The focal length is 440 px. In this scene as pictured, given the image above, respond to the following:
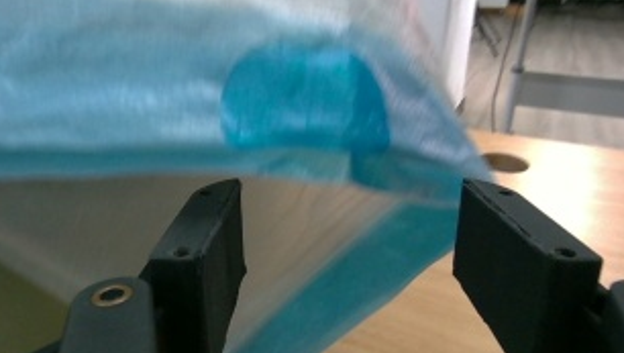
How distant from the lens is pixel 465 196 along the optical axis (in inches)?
3.84

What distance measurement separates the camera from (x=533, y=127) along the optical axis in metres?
2.199

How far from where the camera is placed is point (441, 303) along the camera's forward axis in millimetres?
264

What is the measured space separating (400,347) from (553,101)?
68.65 inches

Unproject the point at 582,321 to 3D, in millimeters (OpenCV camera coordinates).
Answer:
(42, 23, 69)

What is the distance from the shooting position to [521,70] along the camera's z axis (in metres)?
1.691

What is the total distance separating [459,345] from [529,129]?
2207mm

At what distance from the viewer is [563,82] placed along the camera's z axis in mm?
1655

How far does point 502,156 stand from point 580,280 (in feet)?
1.377

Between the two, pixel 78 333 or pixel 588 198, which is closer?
pixel 78 333

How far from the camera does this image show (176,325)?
70mm

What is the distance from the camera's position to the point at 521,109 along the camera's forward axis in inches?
96.35

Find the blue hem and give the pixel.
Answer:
[308,105]

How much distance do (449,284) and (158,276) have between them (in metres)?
0.244

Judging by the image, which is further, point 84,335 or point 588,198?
point 588,198

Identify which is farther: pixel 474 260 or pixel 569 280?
pixel 474 260

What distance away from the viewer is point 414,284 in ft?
0.917

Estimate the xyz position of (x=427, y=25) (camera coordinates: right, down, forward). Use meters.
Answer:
(0.443, -0.579, 1.714)
